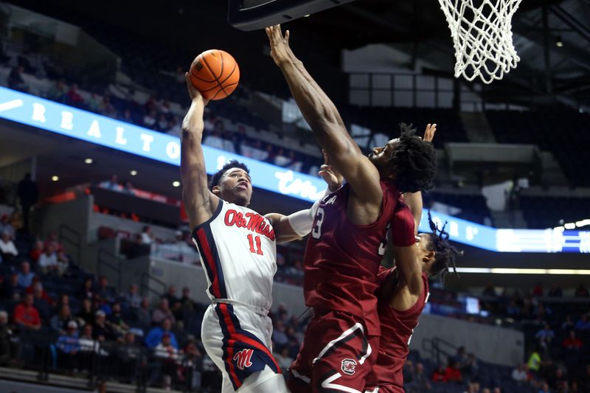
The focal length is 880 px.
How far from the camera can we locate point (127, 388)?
11.6m

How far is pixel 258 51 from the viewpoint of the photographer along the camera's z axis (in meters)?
25.8

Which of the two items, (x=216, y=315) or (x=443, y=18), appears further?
(x=443, y=18)

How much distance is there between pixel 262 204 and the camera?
62.8 feet

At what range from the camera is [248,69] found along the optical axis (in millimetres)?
25672

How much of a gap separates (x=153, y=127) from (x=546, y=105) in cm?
1503

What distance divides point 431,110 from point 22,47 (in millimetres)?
13344

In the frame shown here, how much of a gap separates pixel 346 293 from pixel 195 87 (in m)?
1.47

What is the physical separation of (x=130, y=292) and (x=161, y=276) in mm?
920

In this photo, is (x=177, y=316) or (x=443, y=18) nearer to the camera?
(x=177, y=316)

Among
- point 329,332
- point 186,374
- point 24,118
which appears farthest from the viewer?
point 24,118

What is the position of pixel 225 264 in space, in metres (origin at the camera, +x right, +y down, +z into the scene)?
(-0.36, 0.35, 4.54)

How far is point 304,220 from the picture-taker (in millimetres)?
4891

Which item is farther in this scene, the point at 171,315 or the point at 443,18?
the point at 443,18

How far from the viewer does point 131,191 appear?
787 inches

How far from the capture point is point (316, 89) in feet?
13.3

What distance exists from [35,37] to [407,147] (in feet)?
58.7

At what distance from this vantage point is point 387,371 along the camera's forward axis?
4.38 m

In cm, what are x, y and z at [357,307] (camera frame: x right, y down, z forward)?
(29, 51, 409)

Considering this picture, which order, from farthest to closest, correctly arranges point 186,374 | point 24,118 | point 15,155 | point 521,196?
point 521,196 > point 15,155 > point 24,118 > point 186,374

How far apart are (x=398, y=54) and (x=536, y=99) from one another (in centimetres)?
467

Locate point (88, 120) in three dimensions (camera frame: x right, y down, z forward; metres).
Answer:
(-3.63, -1.33, 15.42)

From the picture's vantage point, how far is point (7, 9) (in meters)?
20.5
